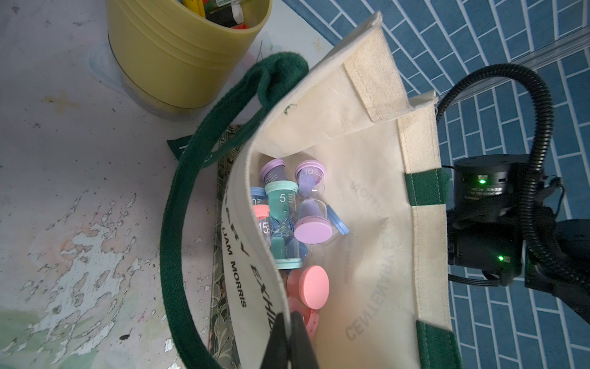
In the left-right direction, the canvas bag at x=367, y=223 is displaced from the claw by 9.8 centimeters to the right.
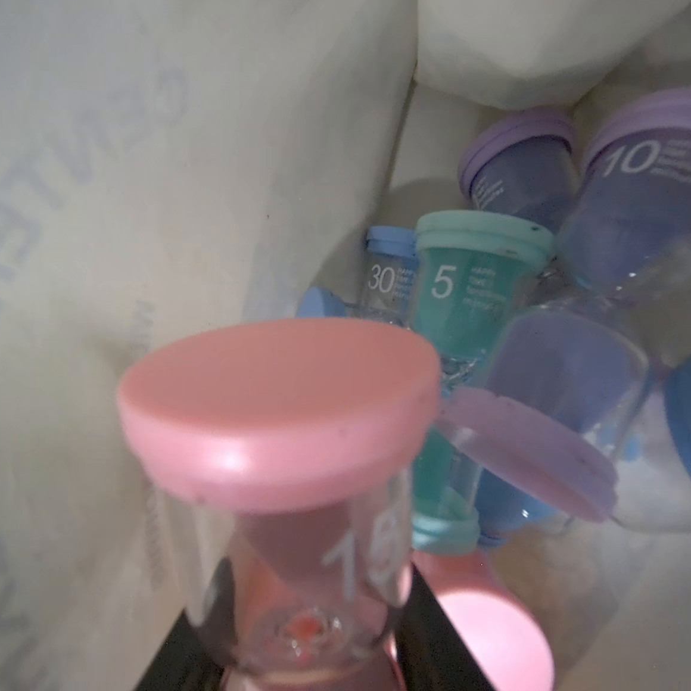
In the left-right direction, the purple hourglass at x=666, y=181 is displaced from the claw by 9.7 centimeters to the right.
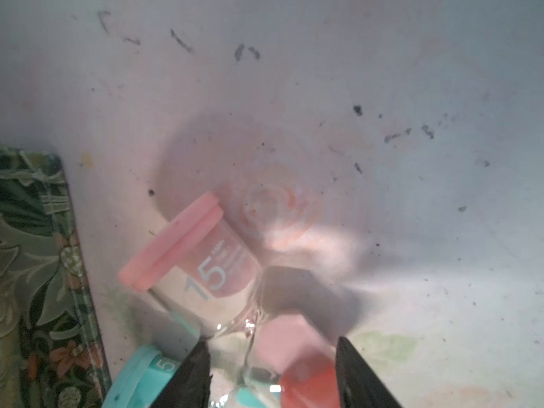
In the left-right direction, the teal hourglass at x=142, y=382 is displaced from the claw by 6.6 centimeters to the left.
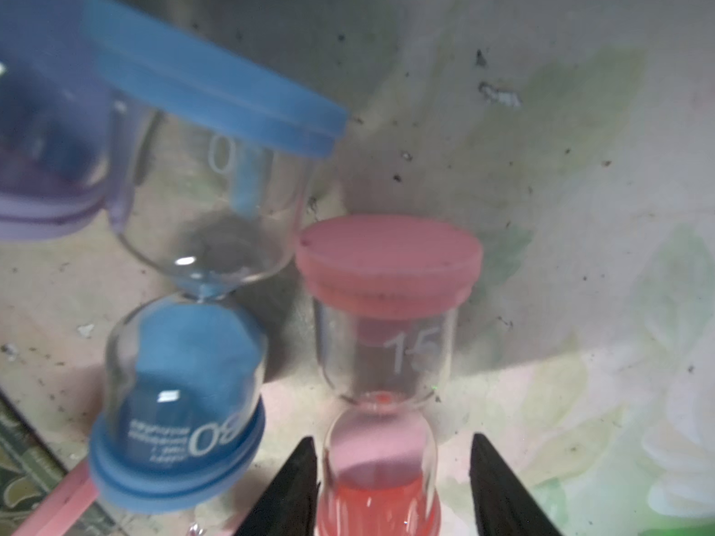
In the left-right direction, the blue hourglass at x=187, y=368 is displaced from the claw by 5.2 centimeters to the left.
